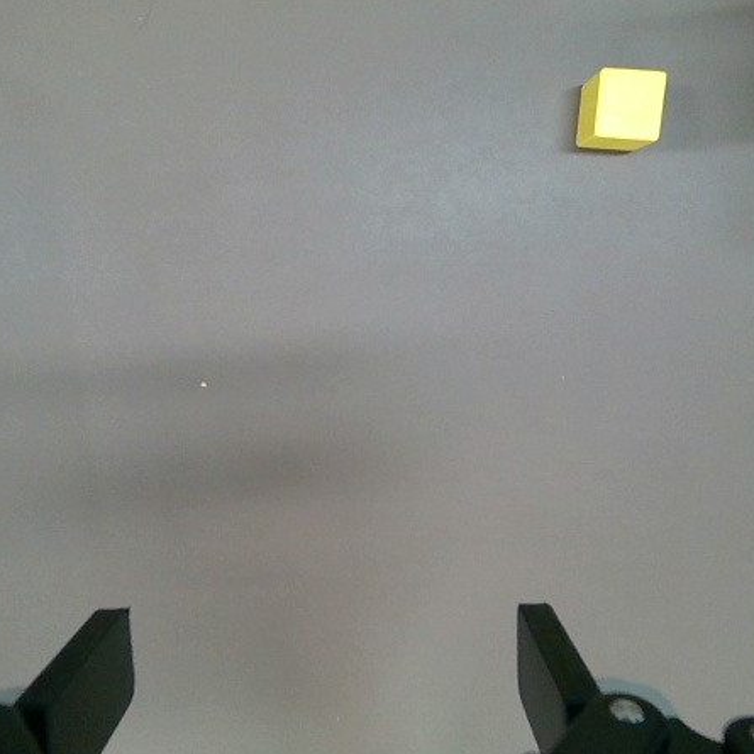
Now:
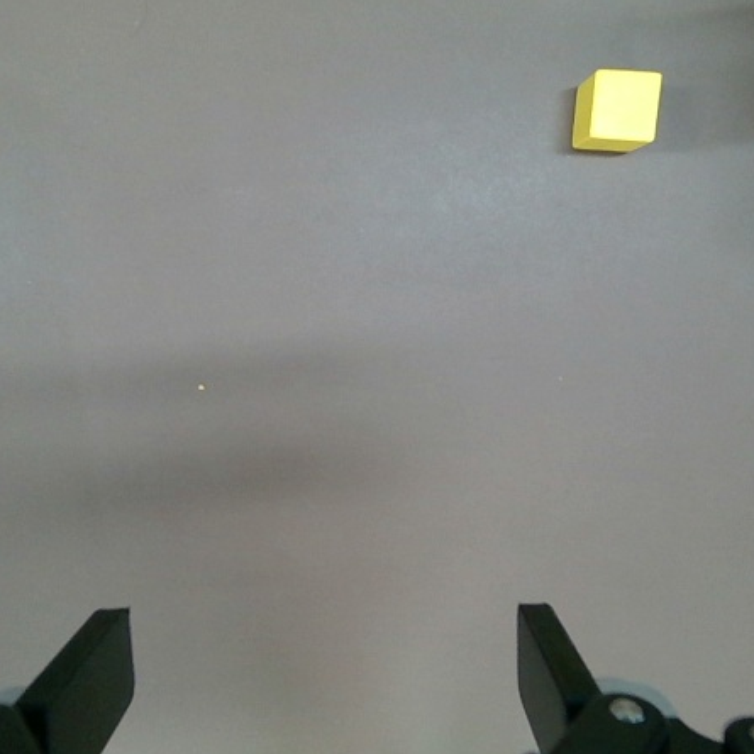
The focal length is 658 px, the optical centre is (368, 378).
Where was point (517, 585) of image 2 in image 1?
[518, 585]
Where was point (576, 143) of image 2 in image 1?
[580, 141]
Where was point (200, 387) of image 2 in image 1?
[203, 384]
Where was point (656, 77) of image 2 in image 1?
[661, 76]
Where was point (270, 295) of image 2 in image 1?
[273, 293]
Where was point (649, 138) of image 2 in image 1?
[654, 137]
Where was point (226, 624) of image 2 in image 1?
[226, 622]
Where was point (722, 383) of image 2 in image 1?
[725, 383]
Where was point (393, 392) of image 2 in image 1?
[396, 390]
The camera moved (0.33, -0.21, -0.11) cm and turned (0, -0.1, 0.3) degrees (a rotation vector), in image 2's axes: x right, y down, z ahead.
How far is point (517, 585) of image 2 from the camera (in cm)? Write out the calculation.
In image 1: (518, 585)
Lens distortion: small
Corrected for the turn = (518, 585) rotated by (0, 0.1, -0.3) degrees = (520, 584)
Parallax in x = 520 - 517 = 3 px, too small to triangulate
Depth by eye ≈ 59.6 cm
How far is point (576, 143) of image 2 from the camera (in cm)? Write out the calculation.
In image 1: (580, 141)
Lens distortion: small
Corrected for the turn = (580, 141) rotated by (0, 0.1, -0.3) degrees = (580, 140)
Parallax in x = 580 - 576 = 4 px, too small to triangulate
Depth by eye ≈ 52.2 cm
